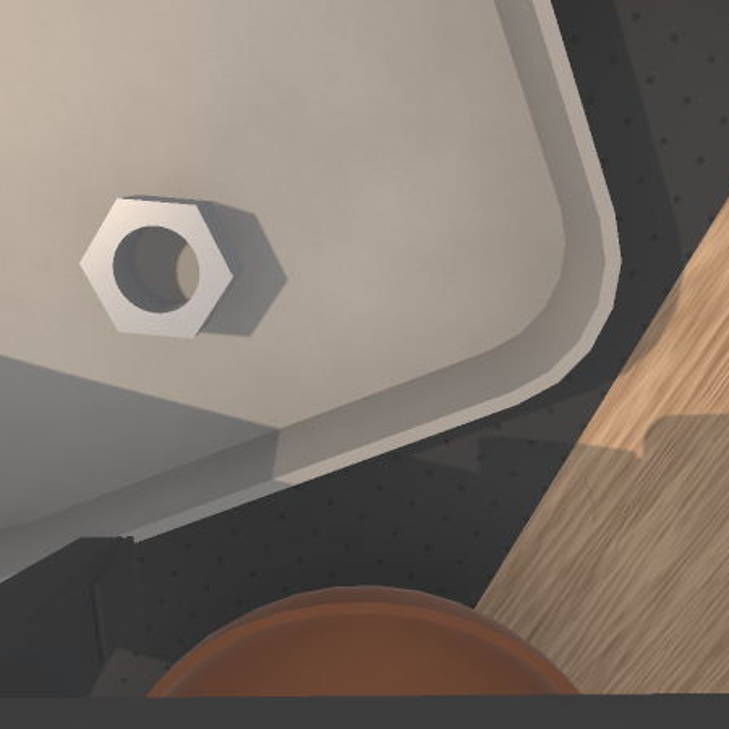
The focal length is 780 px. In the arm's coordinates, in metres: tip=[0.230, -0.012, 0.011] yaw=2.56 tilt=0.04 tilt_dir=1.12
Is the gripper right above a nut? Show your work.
Nut: at (123, 276)
Spot straight below the gripper: (441, 421)
Gap right in the picture ≈ -0.077 m
Gap up in the picture ≈ 0.031 m
Picture right, in the arm's axes = (cos(yaw), sin(yaw)) = (cos(2.56), sin(2.56)) = (-0.836, 0.549)
Picture up, in the arm's axes = (-sin(yaw), cos(yaw)) = (-0.549, -0.836)
Move = gap right · picture right + gap up · picture up = -0.077 · (-0.836, 0.549) + 0.031 · (-0.549, -0.836) = (0.047, -0.068) m
Goal = tip + move = (0.230, -0.012) + (0.047, -0.068) = (0.277, -0.080) m
Distance to move = √(0.047² + (-0.068)²) = 0.083 m
Lined up (within 0.02 m)? 0.083 ≥ 0.02, so no
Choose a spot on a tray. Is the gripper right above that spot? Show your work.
Tray: at (334, 201)
Spot straight below the gripper: (441, 421)
Gap right in the picture ≈ -0.024 m
Gap up in the picture ≈ 0.046 m
Picture right, in the arm's axes = (cos(yaw), sin(yaw)) = (cos(2.56), sin(2.56)) = (-0.836, 0.549)
Picture up, in the arm's axes = (-sin(yaw), cos(yaw)) = (-0.549, -0.836)
Move = gap right · picture right + gap up · picture up = -0.024 · (-0.836, 0.549) + 0.046 · (-0.549, -0.836) = (-0.005, -0.052) m
Goal = tip + move = (0.230, -0.012) + (-0.005, -0.052) = (0.225, -0.064) m
Distance to move = √((-0.005)² + (-0.052)²) = 0.052 m
Lined up (within 0.02 m)? 0.052 ≥ 0.02, so no
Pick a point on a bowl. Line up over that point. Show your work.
Bowl: at (363, 650)
Spot straight below the gripper: (441, 421)
Gap right in the picture ≈ -0.022 m
Gap up in the picture ≈ -0.085 m
Picture right, in the arm's axes = (cos(yaw), sin(yaw)) = (cos(2.56), sin(2.56)) = (-0.836, 0.549)
Picture up, in the arm's axes = (-sin(yaw), cos(yaw)) = (-0.549, -0.836)
Move = gap right · picture right + gap up · picture up = -0.022 · (-0.836, 0.549) + (-0.085) · (-0.549, -0.836) = (0.065, 0.059) m
Goal = tip + move = (0.230, -0.012) + (0.065, 0.059) = (0.295, 0.047) m
Distance to move = √(0.065² + 0.059²) = 0.088 m
Already lined up (within 0.02 m)? 0.088 ≥ 0.02, so no
